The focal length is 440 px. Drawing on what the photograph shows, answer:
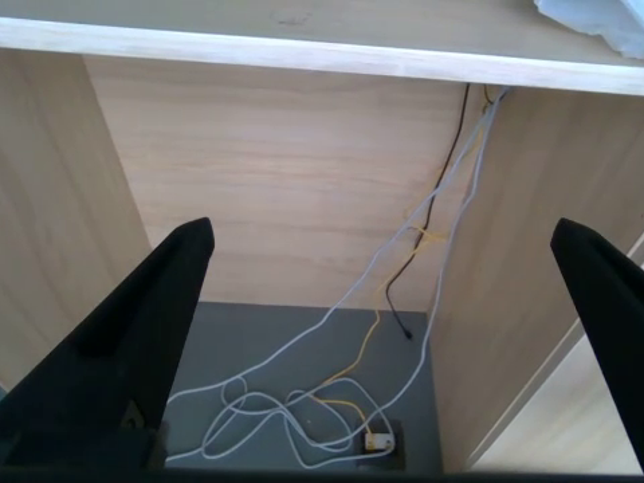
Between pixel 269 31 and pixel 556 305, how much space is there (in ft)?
1.41

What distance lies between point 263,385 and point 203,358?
0.531 ft

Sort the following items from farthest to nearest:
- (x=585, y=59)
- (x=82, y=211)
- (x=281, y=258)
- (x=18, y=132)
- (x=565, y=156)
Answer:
(x=281, y=258)
(x=82, y=211)
(x=18, y=132)
(x=565, y=156)
(x=585, y=59)

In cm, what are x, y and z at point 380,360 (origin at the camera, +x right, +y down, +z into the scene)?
(14.1, 28.3, 103.7)

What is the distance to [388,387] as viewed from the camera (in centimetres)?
99.7

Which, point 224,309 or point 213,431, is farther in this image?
point 224,309

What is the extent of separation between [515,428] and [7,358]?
0.72 meters

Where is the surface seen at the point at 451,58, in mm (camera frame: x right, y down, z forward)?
(75, -105, 254)

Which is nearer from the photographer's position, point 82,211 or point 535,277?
point 535,277

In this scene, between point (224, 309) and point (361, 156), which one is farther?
point (224, 309)

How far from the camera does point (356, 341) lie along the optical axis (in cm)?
106.9

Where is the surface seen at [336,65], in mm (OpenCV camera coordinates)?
(9, -104, 268)

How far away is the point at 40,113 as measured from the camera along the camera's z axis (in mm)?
645

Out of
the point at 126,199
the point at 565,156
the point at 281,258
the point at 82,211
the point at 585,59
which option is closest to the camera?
the point at 585,59

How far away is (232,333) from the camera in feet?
3.60

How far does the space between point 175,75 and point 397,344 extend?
0.74 meters

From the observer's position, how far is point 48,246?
2.247 ft

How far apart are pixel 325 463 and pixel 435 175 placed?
2.109ft

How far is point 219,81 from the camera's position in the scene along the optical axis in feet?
2.41

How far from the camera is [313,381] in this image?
101.0 centimetres

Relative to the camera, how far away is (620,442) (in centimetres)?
61.5

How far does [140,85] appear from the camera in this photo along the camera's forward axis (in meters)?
0.75

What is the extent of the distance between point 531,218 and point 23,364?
2.428ft
